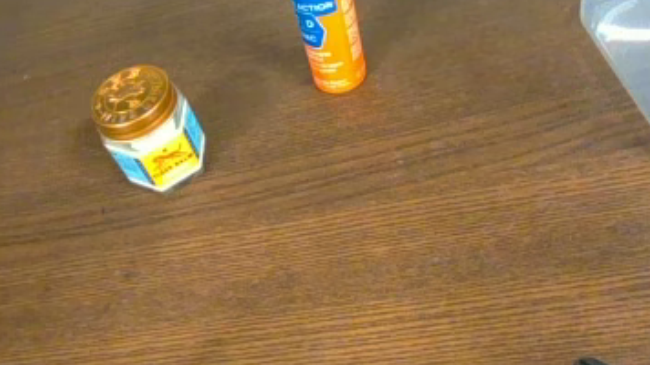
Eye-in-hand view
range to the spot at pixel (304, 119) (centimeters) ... 30.1
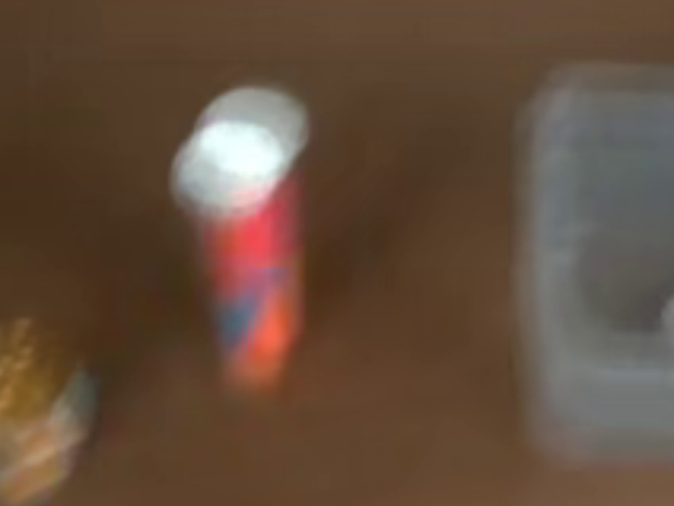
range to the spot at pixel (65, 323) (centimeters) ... 46.9
